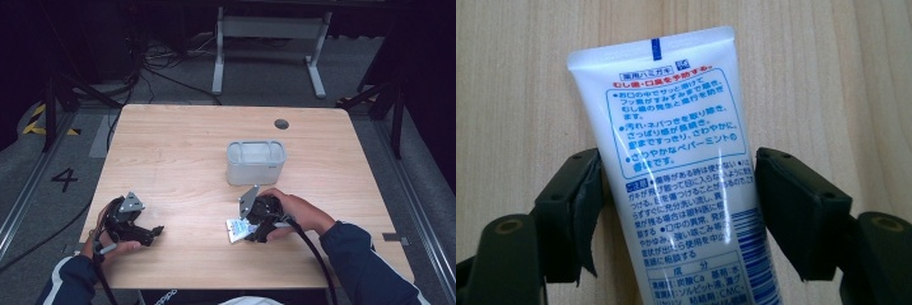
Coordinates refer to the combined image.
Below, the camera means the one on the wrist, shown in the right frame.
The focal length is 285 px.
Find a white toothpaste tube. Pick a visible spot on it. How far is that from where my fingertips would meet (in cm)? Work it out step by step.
Where the fingertips would meet: pixel (676, 164), depth ≈ 11.2 cm
White toothpaste tube: pixel (672, 148), depth ≈ 8.8 cm
Ahead = object depth − fingertip depth = 8.8 − 11.2 = -2.4 cm
Right of the fingertips ≈ -0.3 cm
Down from the fingertips ≈ -0.6 cm
Distance = √(ahead² + right² + down²) = √((-2.4)² + (-0.3)² + (-0.6)²) = 2.5 cm
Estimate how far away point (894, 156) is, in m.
0.114
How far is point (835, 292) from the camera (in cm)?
9.8
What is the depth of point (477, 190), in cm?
10.5
